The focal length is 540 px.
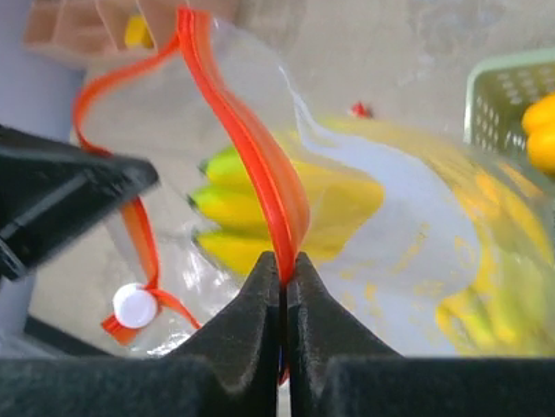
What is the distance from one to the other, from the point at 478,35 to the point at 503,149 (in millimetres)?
116

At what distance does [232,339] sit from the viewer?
0.086 meters

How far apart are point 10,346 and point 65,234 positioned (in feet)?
2.149

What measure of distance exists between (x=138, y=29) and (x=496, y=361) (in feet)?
2.429

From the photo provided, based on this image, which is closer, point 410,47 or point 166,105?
point 410,47

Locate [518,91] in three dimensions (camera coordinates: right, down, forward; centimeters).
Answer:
(19.3, -9.3, 42.4)

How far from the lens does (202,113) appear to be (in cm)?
68.0

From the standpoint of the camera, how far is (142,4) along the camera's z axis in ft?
2.153

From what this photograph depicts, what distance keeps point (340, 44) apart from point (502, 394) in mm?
582

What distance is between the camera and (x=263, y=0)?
2.155ft

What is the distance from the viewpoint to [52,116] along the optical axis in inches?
33.77

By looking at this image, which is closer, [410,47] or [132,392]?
[132,392]

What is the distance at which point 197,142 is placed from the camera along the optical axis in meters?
0.676

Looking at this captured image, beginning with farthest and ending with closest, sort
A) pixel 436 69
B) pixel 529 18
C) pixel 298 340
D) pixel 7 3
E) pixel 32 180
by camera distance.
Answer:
pixel 7 3
pixel 436 69
pixel 529 18
pixel 32 180
pixel 298 340

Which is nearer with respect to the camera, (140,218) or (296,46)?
(140,218)

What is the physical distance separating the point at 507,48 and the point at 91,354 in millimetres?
620

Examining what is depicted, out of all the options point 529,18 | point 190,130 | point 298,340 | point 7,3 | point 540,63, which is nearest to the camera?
point 298,340

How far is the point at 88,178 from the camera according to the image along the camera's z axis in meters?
0.269

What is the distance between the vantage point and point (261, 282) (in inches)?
4.55

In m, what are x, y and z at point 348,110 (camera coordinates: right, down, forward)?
(0.074, -0.102, 0.561)

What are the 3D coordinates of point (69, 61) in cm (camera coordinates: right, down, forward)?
(-31.6, -22.3, 82.0)

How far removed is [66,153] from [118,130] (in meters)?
0.525

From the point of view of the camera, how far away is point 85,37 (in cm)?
76.7
